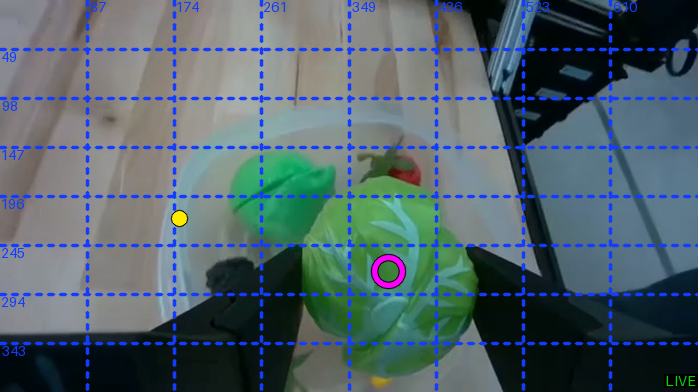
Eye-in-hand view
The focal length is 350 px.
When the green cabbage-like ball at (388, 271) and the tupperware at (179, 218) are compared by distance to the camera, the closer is the green cabbage-like ball.
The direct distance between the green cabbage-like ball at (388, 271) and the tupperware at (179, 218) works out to 17 cm.
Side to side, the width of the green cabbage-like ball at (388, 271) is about 4 cm.
